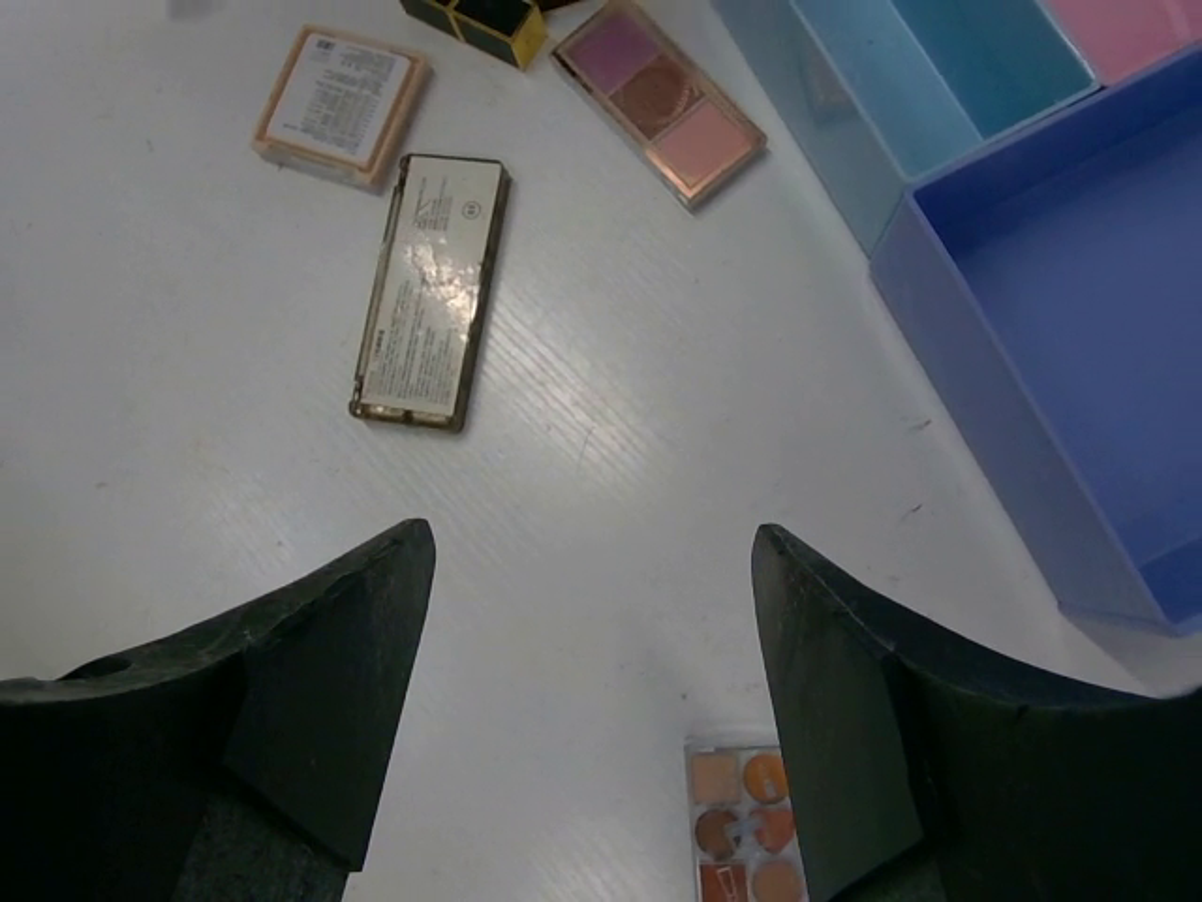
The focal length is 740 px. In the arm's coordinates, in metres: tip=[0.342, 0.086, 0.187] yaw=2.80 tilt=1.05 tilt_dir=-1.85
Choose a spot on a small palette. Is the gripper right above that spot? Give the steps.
Small palette: at (744, 835)
Going straight down, the gripper lands at: (649, 559)
Offset right in the picture ~ 0.038 m
Offset up in the picture ~ -0.111 m
Picture right, in the arm's axes = (cos(yaw), sin(yaw)) = (cos(2.80), sin(2.80)) = (-0.942, 0.335)
Picture up, in the arm's axes = (-sin(yaw), cos(yaw)) = (-0.335, -0.942)
Move = offset right * picture right + offset up * picture up = 0.038 * (-0.942, 0.335) + (-0.111) * (-0.335, -0.942) = (0.001, 0.117) m
New position = tip + move = (0.342, 0.086) + (0.001, 0.117) = (0.343, 0.203) m
Length of the move = sqrt(0.001**2 + 0.117**2) = 0.117 m
Lined up (within 0.02 m)? 0.117 >= 0.02, so no
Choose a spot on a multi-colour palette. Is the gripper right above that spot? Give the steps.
Multi-colour palette: at (678, 117)
Going straight down, the gripper lands at: (649, 559)
Offset right in the picture ~ 0.017 m
Offset up in the picture ~ 0.201 m
Picture right, in the arm's axes = (cos(yaw), sin(yaw)) = (cos(2.80), sin(2.80)) = (-0.942, 0.335)
Picture up, in the arm's axes = (-sin(yaw), cos(yaw)) = (-0.335, -0.942)
Move = offset right * picture right + offset up * picture up = 0.017 * (-0.942, 0.335) + 0.201 * (-0.335, -0.942) = (-0.083, -0.184) m
New position = tip + move = (0.342, 0.086) + (-0.083, -0.184) = (0.259, -0.098) m
Length of the move = sqrt((-0.083)**2 + (-0.184)**2) = 0.202 m
Lined up (within 0.02 m)? 0.202 >= 0.02, so no
